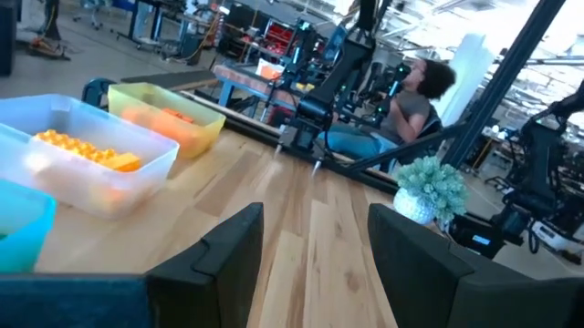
What side-to-side motion aligns the claw with the teal bin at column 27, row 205? Tell me briefly. -> Approximately 22.1 cm to the left.
Find the distance between the teal bin and the camera. Tell me briefly. -> Roughly 23.1 cm from the viewpoint.
